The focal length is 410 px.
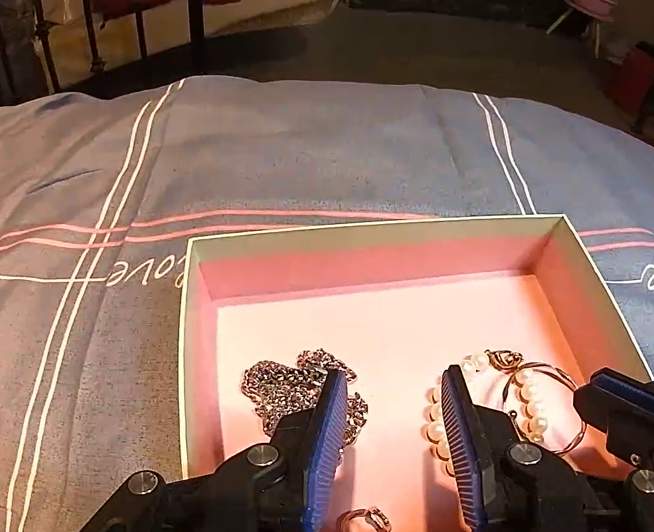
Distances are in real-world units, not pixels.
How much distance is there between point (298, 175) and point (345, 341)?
133mm

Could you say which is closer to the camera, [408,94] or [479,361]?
[479,361]

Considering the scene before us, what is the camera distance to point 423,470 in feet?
0.538

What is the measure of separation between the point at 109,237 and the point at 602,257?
352 millimetres

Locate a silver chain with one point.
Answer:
[289,390]

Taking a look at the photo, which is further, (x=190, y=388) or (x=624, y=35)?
(x=624, y=35)

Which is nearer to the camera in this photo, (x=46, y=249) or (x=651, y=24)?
(x=46, y=249)

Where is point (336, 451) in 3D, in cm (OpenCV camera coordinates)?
(0.1, 4.7, 9.8)

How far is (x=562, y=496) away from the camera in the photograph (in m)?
0.057

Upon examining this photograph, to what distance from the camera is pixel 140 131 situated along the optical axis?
0.317 m

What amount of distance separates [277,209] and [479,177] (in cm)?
15.2

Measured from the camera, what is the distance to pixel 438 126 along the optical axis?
33.1 centimetres

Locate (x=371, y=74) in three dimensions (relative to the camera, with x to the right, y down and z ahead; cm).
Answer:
(15.1, -74.7, 146.5)

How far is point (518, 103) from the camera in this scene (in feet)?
1.196

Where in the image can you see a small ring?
[366,527]

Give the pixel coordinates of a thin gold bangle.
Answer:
[555, 411]

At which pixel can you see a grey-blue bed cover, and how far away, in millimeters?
(64, 331), 215 millimeters

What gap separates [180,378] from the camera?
137 millimetres

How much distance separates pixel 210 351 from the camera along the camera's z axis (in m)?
0.191

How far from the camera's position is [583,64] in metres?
1.839

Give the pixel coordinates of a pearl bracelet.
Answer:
(436, 424)

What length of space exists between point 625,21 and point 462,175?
299.7 cm

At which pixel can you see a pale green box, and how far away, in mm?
(369, 231), 192 mm
